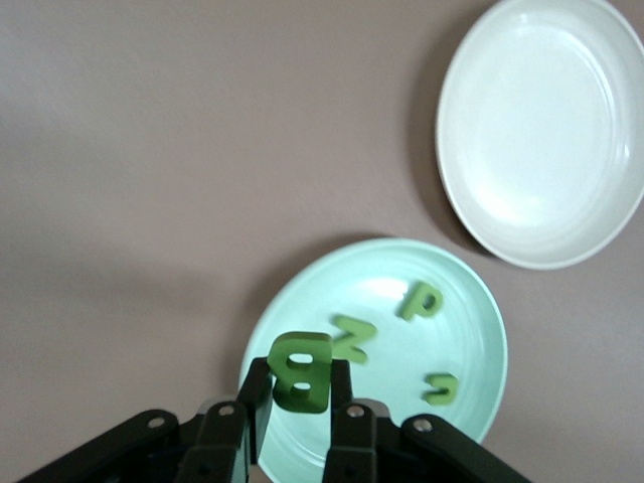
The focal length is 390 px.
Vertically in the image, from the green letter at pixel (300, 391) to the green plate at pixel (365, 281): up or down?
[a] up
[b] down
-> a
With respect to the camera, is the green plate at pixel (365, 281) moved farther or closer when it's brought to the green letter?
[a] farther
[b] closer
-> b
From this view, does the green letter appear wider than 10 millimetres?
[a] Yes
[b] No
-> a
